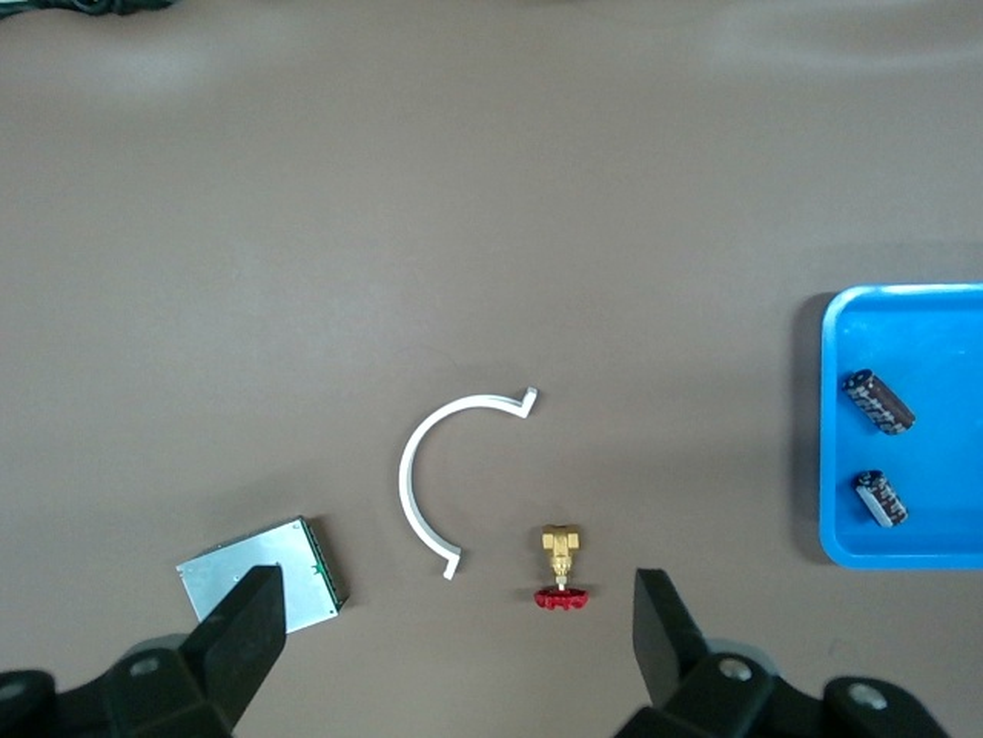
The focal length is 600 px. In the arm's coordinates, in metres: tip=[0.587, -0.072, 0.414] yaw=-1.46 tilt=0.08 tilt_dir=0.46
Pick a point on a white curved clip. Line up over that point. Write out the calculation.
White curved clip: at (510, 406)
Where the gripper would land: (498, 432)
Error right in the picture ≈ 0.013 m
Error up in the picture ≈ 0.026 m
Picture right, in the arm's axes = (cos(yaw), sin(yaw)) = (cos(-1.46), sin(-1.46)) = (0.111, -0.994)
Picture up, in the arm's axes = (-sin(yaw), cos(yaw)) = (0.994, 0.111)
Move = error right × picture right + error up × picture up = 0.013 × (0.111, -0.994) + 0.026 × (0.994, 0.111) = (0.027, -0.010) m
Target = tip + move = (0.587, -0.072) + (0.027, -0.010) = (0.614, -0.082) m
Distance to move = √(0.027² + (-0.010)²) = 0.029 m
Lined up to begin with (within 0.02 m)? 0.029 ≥ 0.02, so no
